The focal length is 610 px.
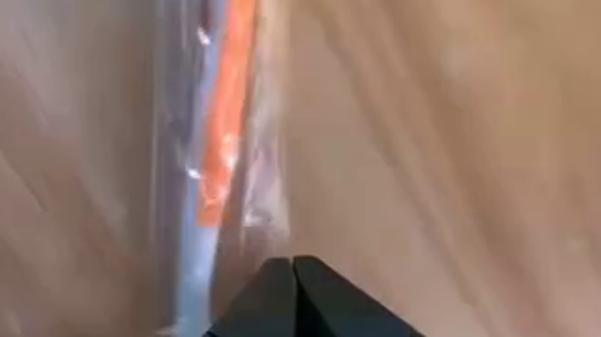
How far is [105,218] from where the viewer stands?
98mm

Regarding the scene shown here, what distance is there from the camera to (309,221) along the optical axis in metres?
0.108

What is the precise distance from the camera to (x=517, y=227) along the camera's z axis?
0.388ft

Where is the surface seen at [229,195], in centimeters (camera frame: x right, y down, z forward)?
(-1.2, 0.5, 10.3)

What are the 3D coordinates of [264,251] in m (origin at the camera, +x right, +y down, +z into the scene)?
(-0.006, 0.015, 0.106)

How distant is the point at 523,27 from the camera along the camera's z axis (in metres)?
0.117

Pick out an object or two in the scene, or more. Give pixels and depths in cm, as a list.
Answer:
- orange-handled wrapped toothbrush (221,81): 10.2 cm

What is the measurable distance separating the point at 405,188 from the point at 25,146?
6.6cm

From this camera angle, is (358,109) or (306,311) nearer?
(306,311)

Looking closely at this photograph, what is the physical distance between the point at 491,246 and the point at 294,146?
0.042m

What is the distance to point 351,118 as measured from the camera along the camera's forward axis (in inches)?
4.29

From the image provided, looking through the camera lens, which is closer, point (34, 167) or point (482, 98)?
point (34, 167)

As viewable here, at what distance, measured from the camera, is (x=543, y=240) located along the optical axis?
4.72 inches

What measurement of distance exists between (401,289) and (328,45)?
0.046 meters

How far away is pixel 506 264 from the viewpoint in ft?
0.388

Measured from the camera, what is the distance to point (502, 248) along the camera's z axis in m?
0.118
